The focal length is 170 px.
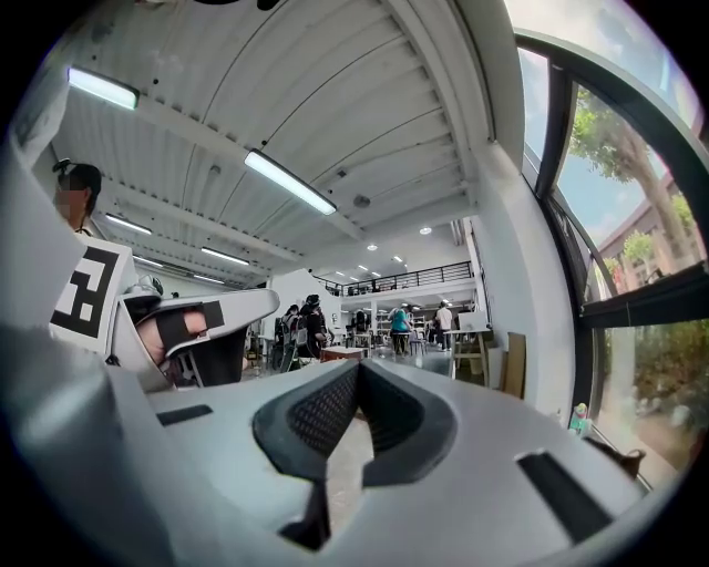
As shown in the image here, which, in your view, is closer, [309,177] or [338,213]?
[309,177]

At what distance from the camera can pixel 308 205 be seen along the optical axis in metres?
2.363

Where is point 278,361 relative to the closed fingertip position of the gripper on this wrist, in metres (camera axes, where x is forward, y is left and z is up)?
(2.622, 1.505, -1.468)

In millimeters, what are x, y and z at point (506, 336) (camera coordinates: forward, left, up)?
(1474, -1653, -641)

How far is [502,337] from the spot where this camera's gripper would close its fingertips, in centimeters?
257.1

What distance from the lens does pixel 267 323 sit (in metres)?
4.455

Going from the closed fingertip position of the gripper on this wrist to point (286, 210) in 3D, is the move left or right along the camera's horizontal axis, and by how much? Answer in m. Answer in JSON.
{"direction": "left", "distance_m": 1.189}

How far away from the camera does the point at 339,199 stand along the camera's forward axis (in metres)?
2.264

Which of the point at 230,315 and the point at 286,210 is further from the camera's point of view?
the point at 286,210

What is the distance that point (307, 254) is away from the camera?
399.3 centimetres

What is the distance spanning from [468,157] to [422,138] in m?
0.502

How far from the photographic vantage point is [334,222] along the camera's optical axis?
247.8 centimetres

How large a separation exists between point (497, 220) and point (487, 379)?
1822 millimetres

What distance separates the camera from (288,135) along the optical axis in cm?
128.0

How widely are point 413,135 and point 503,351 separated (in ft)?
8.395

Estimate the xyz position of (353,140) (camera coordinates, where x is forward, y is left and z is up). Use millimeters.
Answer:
(1394, 65, 1405)

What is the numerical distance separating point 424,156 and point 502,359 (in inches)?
98.19

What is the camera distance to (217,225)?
254.3 centimetres

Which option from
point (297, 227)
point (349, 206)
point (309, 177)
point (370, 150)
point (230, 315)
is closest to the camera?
point (230, 315)

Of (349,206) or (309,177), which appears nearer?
(309,177)

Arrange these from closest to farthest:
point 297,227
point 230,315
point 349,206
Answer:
point 230,315, point 349,206, point 297,227

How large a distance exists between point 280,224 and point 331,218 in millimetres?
1084

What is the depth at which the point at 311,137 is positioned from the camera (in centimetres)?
134.0

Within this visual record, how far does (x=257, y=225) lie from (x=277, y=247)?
88.4cm

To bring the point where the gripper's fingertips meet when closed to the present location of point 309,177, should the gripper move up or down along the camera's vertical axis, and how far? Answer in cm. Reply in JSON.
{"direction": "up", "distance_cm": 132.3}

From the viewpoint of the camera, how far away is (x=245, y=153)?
1.340 m

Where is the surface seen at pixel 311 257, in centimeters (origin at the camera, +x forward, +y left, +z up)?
(389.8, 116.4, 53.0)
